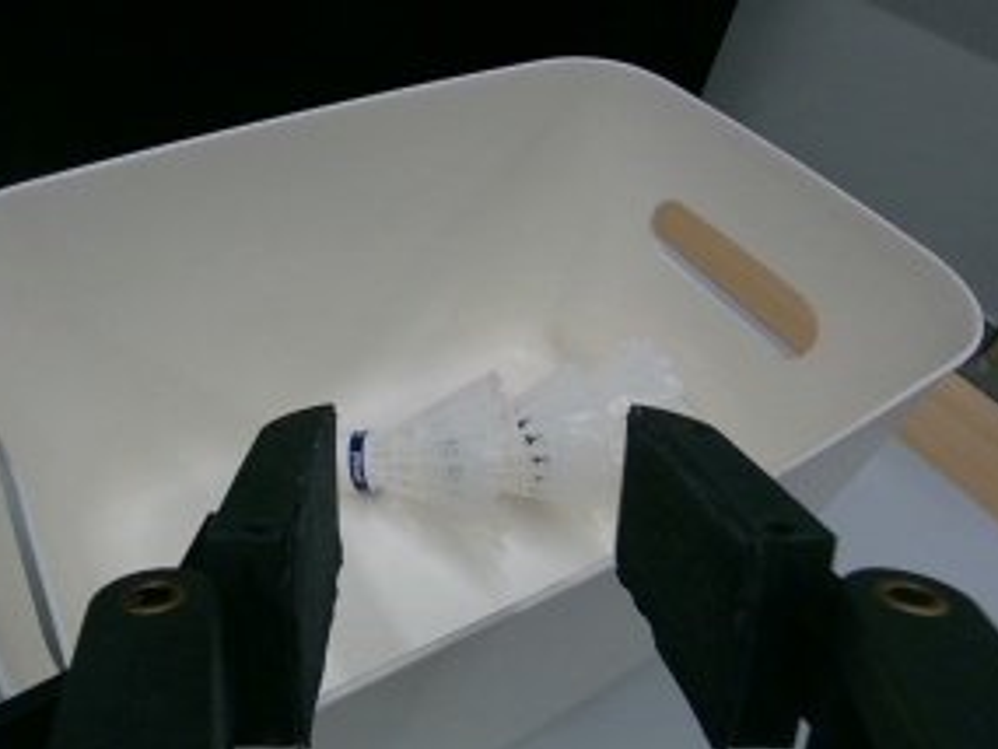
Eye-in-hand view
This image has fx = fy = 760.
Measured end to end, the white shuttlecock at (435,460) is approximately 0.069 meters.
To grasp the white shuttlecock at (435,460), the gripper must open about 0.039 meters.
